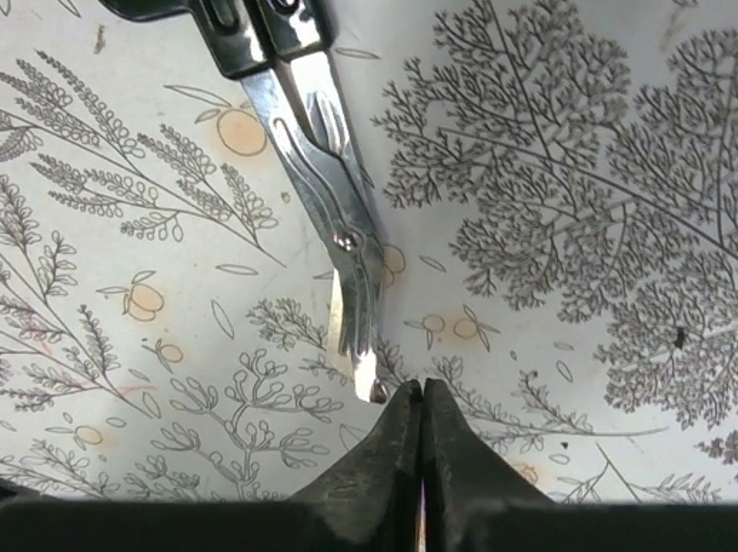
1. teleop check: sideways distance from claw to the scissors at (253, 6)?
3.4 cm left
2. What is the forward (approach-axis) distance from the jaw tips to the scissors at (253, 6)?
Around 4.5 cm
